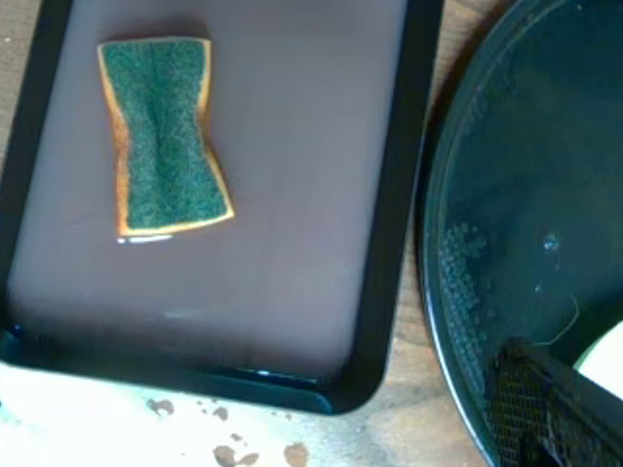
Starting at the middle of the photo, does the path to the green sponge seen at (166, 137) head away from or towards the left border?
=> towards
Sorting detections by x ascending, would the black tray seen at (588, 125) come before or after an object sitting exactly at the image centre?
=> after
